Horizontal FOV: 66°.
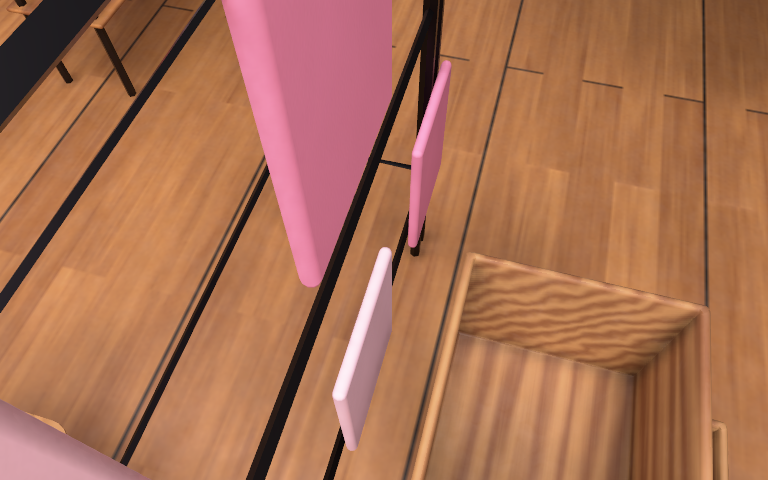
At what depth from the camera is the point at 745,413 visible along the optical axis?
137.7 centimetres

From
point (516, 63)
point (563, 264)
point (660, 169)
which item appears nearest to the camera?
point (563, 264)

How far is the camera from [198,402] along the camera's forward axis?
1405 mm

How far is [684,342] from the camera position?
85.2 centimetres

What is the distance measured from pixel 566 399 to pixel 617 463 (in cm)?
12.5

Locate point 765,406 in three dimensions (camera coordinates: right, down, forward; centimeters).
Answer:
(90.0, 39.3, 138.5)

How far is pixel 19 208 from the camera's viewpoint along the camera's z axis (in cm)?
171.6

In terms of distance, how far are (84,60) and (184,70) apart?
14.35 inches

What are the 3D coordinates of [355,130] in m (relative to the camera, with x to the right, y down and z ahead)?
(-0.024, -0.091, 0.486)

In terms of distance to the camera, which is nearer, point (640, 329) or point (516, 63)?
point (640, 329)

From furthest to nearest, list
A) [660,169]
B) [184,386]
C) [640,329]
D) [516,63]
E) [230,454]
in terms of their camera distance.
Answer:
[516,63], [660,169], [184,386], [230,454], [640,329]

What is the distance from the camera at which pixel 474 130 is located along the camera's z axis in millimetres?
1857

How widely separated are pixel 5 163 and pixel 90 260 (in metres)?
0.497

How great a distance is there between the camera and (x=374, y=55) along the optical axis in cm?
49.1

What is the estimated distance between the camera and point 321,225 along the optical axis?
0.449 metres

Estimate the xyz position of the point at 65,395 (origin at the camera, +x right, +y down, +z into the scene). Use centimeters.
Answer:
(-76.9, 37.6, 141.8)

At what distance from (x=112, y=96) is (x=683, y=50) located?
195.7 cm

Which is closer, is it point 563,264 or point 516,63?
point 563,264

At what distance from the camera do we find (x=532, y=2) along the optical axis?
2.193 m

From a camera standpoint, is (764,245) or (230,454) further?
(764,245)

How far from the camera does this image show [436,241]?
163.9 centimetres

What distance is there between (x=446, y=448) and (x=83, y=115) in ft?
5.294

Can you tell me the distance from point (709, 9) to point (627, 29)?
0.341 m
